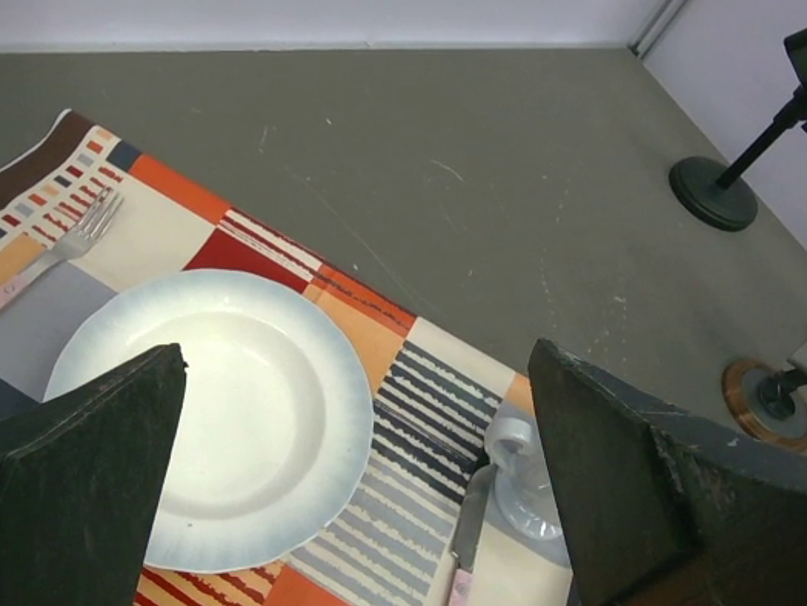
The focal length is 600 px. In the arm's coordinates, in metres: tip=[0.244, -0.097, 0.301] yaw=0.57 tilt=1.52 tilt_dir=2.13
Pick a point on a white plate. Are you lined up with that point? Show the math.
White plate: at (275, 425)
Spot straight below the gripper: (248, 569)
Offset right in the image ≈ 0.010 m
Offset up in the image ≈ 0.098 m
Image right, in the arm's axes = (cos(yaw), sin(yaw)) = (cos(0.57), sin(0.57)) = (0.842, 0.540)
Image up, in the arm's axes = (-sin(yaw), cos(yaw)) = (-0.540, 0.842)
Move = offset right × image right + offset up × image up = 0.010 × (0.842, 0.540) + 0.098 × (-0.540, 0.842) = (-0.045, 0.088) m
Target = tip + move = (0.244, -0.097) + (-0.045, 0.088) = (0.199, -0.009) m
Distance to move = √((-0.045)² + 0.088²) = 0.099 m
Lined up (within 0.02 m)? 0.099 ≥ 0.02, so no
